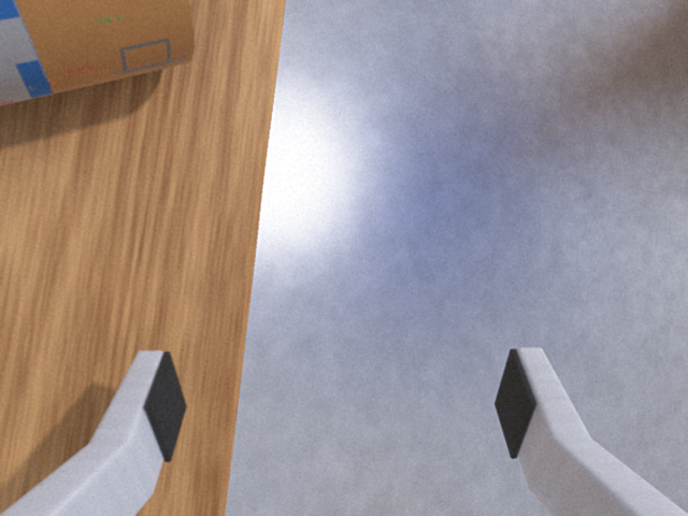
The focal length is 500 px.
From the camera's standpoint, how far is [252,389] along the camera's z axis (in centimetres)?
95.0

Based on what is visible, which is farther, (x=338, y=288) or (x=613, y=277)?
(x=613, y=277)

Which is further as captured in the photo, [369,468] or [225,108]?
[369,468]

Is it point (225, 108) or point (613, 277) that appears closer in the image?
point (225, 108)

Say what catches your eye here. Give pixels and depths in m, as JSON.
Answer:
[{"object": "battery", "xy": [87, 43], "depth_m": 0.096}]

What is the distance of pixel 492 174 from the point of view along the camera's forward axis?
47.73 inches

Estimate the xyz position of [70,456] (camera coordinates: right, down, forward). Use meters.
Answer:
(-0.062, 0.045, 0.114)

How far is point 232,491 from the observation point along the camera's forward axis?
926mm

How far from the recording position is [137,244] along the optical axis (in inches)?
4.79

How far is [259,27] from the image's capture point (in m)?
0.14

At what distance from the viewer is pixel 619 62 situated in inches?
55.84

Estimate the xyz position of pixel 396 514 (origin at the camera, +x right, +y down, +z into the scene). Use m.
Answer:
(0.111, 0.544, 1.060)

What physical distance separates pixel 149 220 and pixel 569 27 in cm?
151.4

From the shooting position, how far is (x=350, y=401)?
3.383ft

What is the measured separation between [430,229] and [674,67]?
40.72 inches

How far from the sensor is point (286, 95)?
1009 millimetres

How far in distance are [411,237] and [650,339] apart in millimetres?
827

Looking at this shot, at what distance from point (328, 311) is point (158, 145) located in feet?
2.98
